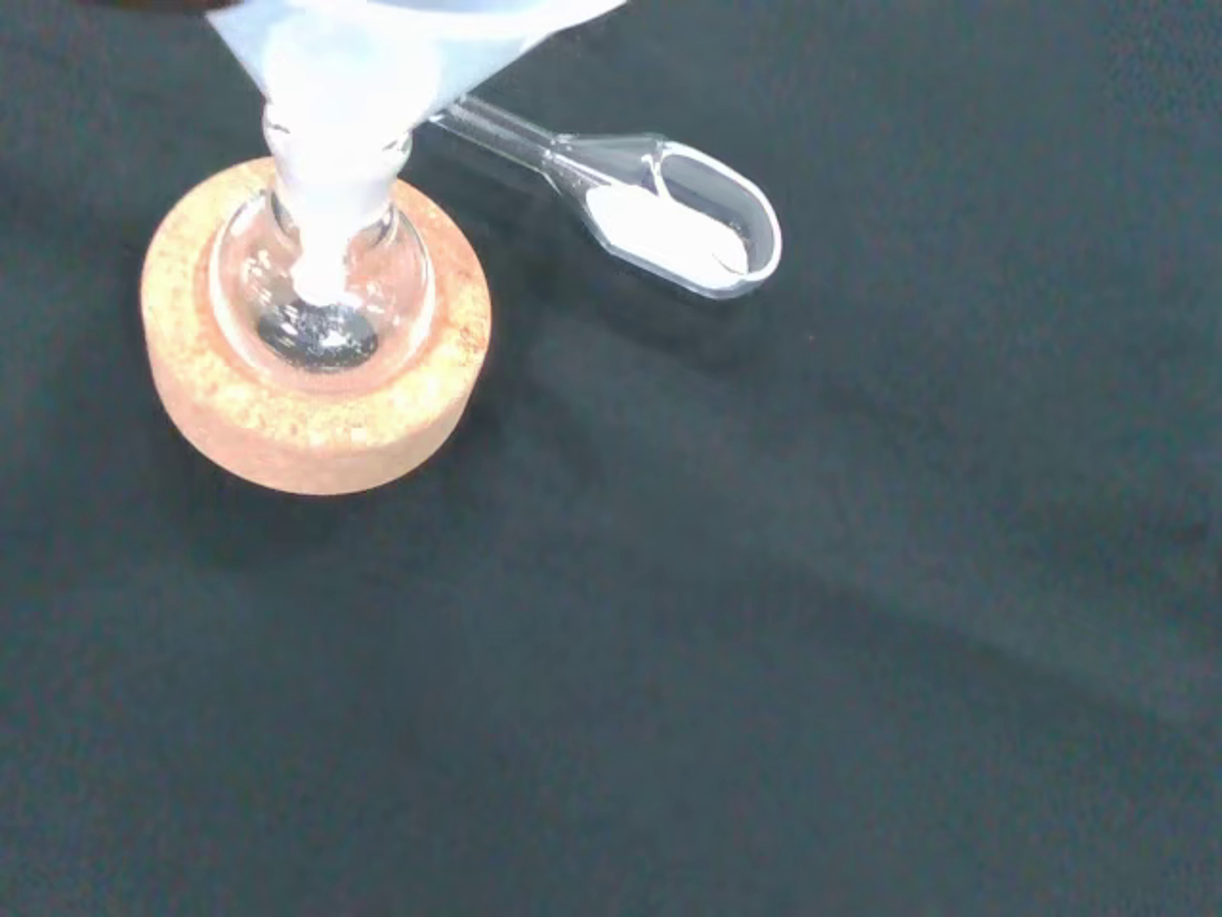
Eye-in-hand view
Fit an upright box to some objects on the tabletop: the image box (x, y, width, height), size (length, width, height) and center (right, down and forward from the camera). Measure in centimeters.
- clear plastic scoop: [432, 96, 351, 204], [10.2, 3.1, 2.5], [0.1, -7.7, 33.2] cm

